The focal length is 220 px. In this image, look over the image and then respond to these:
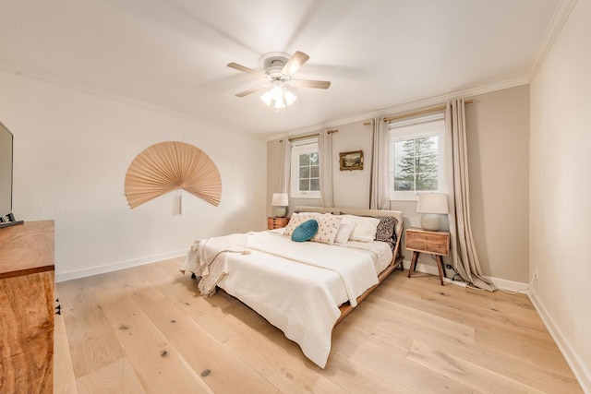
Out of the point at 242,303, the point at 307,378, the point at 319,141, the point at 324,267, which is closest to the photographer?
the point at 307,378

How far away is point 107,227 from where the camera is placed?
2951mm

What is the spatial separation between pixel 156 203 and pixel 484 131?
4648mm

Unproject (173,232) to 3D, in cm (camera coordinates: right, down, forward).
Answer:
(-203, 60, 360)

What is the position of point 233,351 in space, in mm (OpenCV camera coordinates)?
(-445, 1101, 1548)

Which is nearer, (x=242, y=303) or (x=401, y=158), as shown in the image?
(x=242, y=303)

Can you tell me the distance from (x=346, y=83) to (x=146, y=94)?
2.65 metres

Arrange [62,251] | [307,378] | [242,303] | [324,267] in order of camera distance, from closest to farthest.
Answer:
[307,378]
[324,267]
[242,303]
[62,251]

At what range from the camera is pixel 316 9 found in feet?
5.10

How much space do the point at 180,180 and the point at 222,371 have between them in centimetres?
302

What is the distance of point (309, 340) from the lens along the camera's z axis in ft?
4.75

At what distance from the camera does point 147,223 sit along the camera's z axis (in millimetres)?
3316

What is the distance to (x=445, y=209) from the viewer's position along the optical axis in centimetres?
256

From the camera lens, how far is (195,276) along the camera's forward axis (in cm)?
281

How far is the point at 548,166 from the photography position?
75.4 inches

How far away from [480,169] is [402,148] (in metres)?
0.99

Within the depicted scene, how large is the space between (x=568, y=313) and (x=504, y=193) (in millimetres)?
1443

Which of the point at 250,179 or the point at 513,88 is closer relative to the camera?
the point at 513,88

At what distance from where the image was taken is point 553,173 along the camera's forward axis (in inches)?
71.7

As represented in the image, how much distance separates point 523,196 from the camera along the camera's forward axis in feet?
8.02

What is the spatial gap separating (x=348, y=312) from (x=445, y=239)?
158 centimetres

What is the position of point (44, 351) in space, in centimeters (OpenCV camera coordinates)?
(-88, 54, 76)

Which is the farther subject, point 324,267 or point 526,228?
point 526,228
